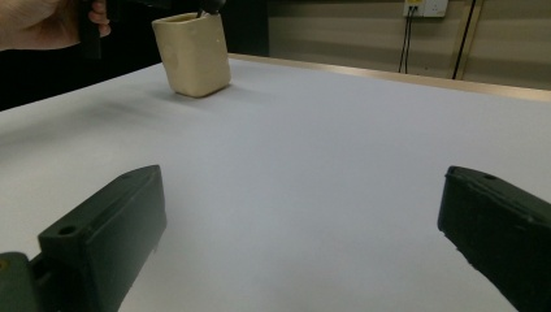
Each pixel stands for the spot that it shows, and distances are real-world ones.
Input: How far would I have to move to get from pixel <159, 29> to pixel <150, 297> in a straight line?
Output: 35.8 cm.
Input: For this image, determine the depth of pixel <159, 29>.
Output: 39.4 cm.
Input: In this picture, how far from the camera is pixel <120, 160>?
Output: 30.0 cm.
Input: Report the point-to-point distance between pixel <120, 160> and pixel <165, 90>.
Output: 21.4 cm.
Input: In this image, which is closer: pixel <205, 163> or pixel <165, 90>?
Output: Pixel <205, 163>.
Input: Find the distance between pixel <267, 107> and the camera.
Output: 37.9 cm.
